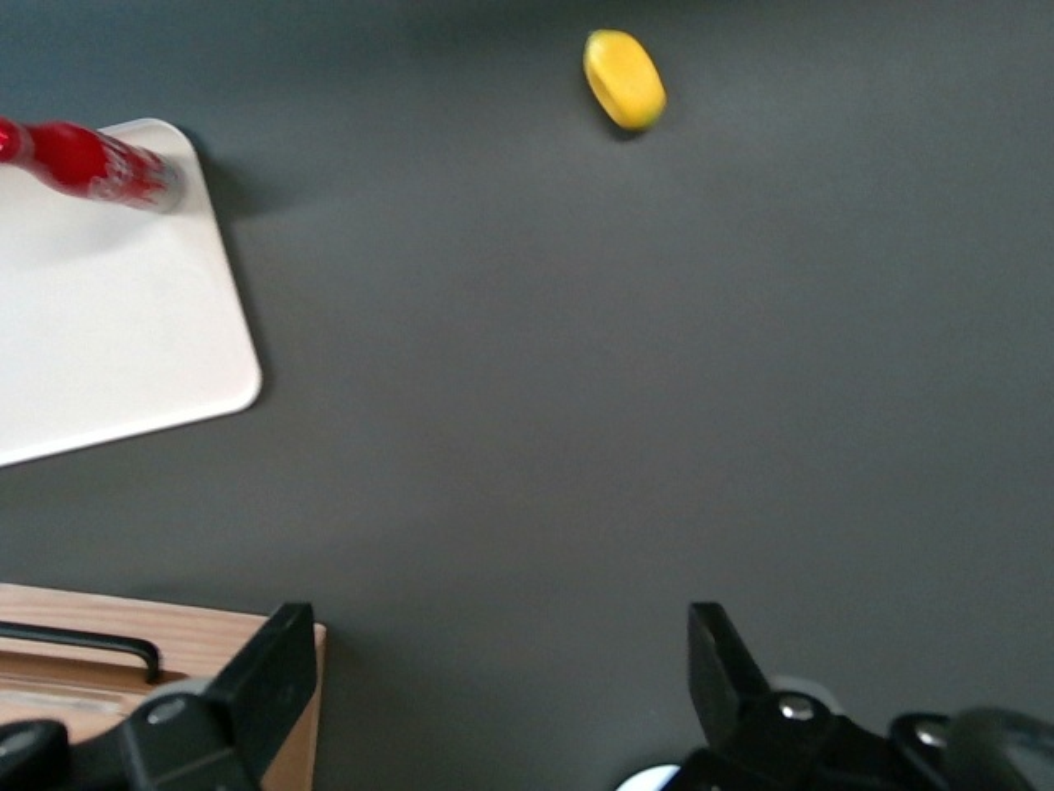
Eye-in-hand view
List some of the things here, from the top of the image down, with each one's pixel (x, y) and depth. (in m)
1. yellow mango: [620, 71], 0.525 m
2. red bottle: [69, 159], 0.433 m
3. white tray: [116, 320], 0.578 m

